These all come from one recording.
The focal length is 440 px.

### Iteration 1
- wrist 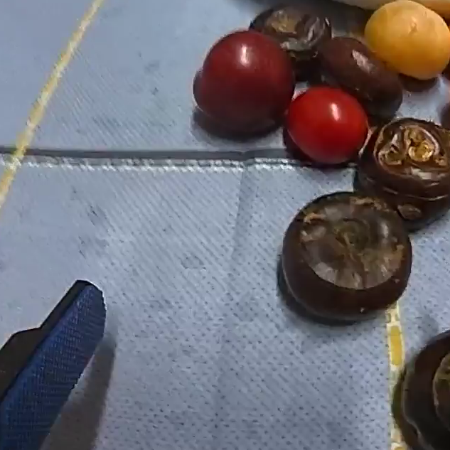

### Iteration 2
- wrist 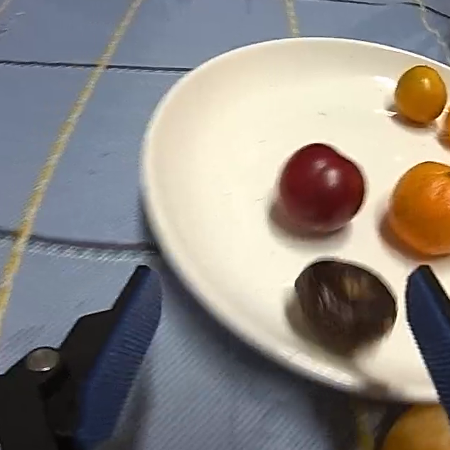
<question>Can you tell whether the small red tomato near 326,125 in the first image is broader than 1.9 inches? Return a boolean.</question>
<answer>false</answer>
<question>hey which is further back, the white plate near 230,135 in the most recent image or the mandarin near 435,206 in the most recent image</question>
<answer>That would be the white plate.</answer>
